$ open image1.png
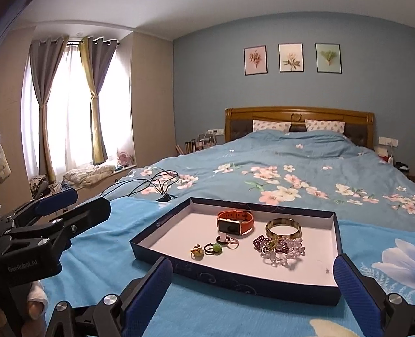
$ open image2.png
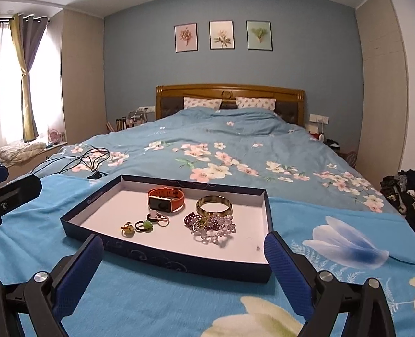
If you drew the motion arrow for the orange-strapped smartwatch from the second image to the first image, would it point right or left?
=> right
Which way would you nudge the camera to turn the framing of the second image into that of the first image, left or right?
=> left
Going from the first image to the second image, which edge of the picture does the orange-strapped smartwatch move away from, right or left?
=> right
